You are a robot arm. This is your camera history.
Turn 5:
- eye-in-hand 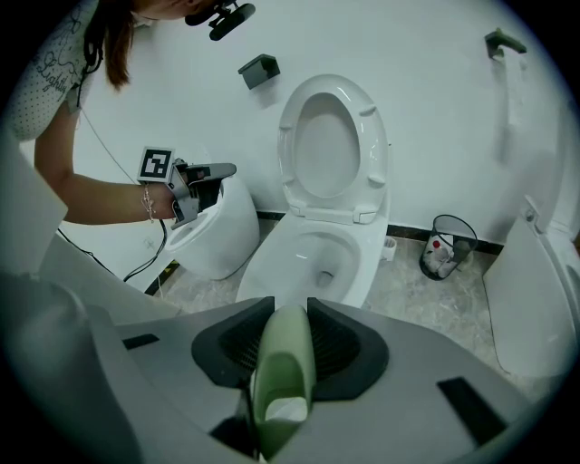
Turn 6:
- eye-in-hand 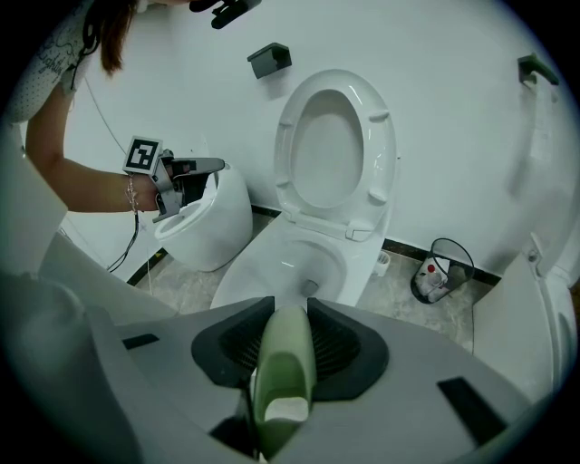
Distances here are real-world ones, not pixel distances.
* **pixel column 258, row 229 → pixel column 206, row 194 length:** 0.501m
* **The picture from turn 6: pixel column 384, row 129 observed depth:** 0.222m
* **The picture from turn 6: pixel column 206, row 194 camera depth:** 0.796m
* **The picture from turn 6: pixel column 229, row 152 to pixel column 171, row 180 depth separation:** 0.762m
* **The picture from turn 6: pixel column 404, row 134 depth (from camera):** 0.385m
